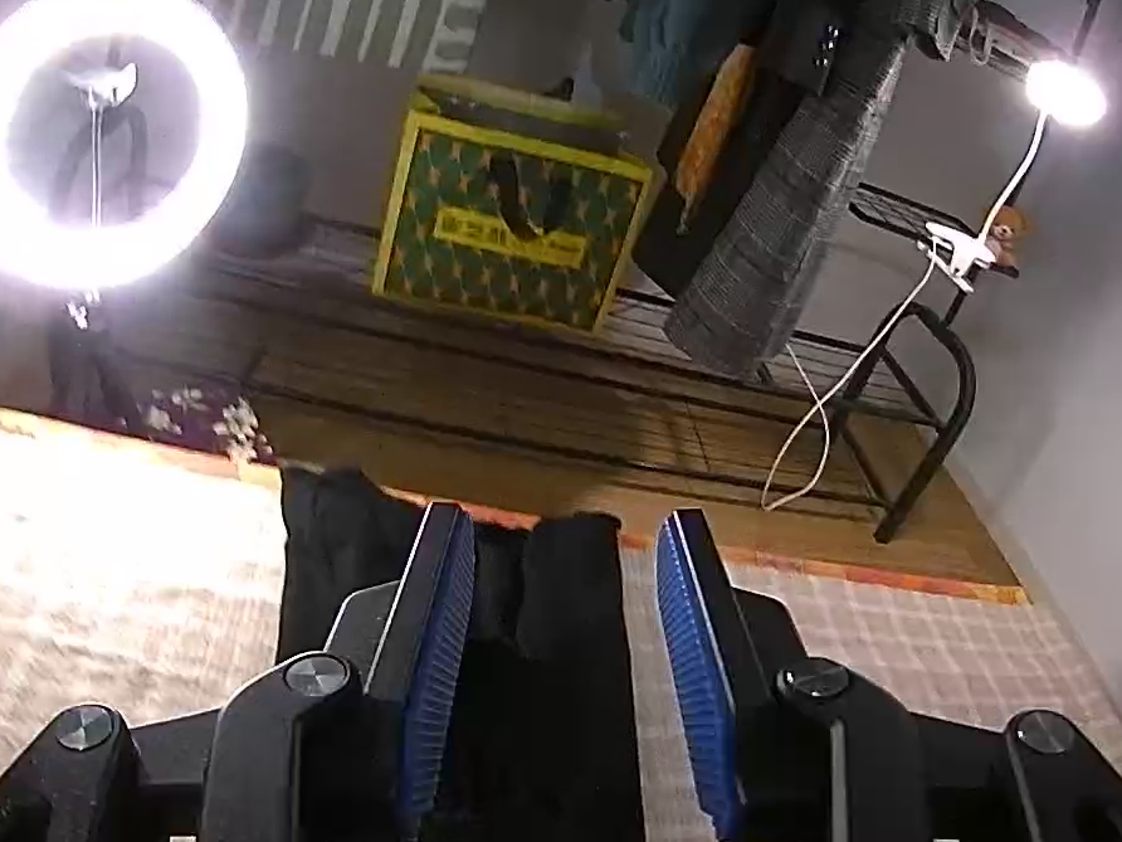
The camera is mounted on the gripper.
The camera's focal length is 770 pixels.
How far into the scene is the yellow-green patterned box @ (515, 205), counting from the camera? 101.0 centimeters
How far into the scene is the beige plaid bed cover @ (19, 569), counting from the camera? 44.6 centimeters
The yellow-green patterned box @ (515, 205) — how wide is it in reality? 33.3 centimeters
